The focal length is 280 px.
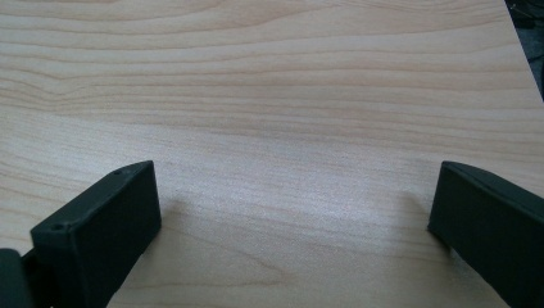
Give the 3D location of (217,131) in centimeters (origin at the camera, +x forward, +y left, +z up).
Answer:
(11.1, 2.1, 0.9)

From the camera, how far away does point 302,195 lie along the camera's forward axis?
0.10 m

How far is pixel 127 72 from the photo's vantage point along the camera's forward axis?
0.12 metres

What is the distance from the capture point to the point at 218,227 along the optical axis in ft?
0.31

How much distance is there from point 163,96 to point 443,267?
12.2 cm

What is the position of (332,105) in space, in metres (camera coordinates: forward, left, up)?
(0.117, -0.026, 0.021)

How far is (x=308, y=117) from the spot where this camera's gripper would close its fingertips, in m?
0.03

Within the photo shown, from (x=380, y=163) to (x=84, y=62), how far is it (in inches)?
5.45

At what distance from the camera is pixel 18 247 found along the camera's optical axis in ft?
0.30

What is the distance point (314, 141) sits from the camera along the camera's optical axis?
10.9 cm

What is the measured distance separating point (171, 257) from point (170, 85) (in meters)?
0.07

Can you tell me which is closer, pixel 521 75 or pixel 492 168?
pixel 492 168

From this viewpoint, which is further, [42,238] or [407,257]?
[407,257]

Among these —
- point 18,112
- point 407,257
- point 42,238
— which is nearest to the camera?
point 42,238

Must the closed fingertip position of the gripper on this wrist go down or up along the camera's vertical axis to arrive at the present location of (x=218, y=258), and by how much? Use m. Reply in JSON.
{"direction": "down", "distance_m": 0.025}

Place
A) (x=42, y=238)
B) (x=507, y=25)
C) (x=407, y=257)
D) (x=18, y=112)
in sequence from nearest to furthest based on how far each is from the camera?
(x=42, y=238) → (x=407, y=257) → (x=18, y=112) → (x=507, y=25)

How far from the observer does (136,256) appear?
7.2cm

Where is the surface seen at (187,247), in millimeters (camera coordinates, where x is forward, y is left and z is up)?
(92, 27, -30)

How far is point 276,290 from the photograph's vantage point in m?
0.09

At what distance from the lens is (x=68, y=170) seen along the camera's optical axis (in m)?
0.10

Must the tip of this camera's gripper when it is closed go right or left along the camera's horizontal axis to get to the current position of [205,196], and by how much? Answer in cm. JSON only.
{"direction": "left", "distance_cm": 3.2}

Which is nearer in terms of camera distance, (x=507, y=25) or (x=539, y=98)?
(x=539, y=98)

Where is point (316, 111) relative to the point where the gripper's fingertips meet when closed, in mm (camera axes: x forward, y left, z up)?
(3, -10, 26)

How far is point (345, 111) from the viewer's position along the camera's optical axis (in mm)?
116

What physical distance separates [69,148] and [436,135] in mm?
145

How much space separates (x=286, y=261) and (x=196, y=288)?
2.9 cm

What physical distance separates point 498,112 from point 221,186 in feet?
0.39
